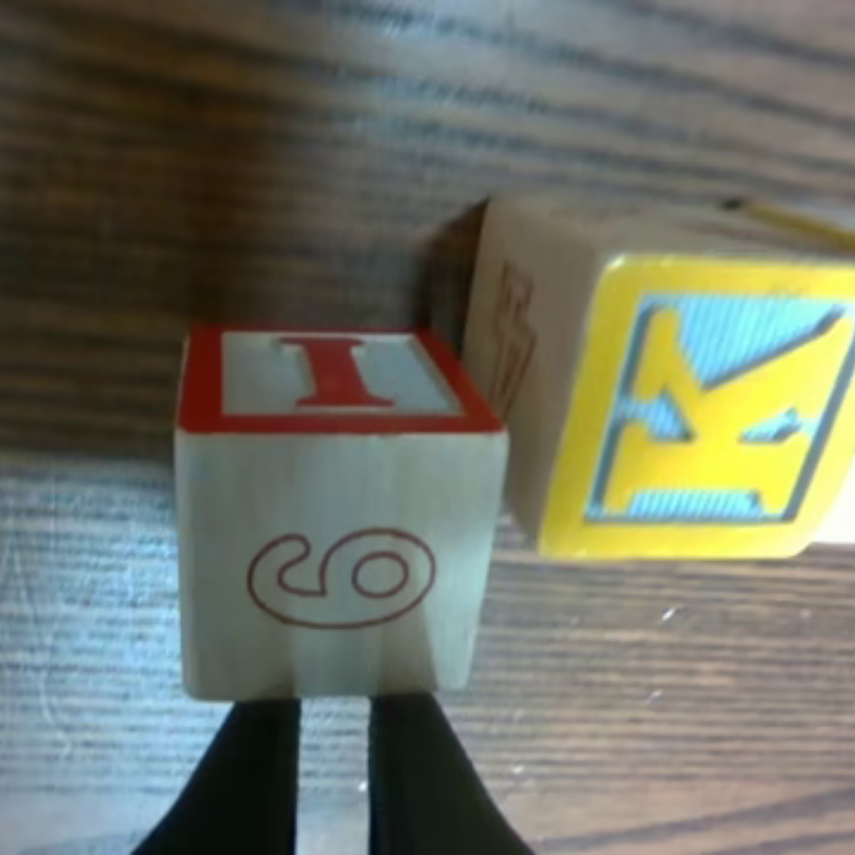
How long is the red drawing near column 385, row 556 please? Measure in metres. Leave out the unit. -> 0.017
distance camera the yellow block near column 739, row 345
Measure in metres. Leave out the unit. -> 0.066
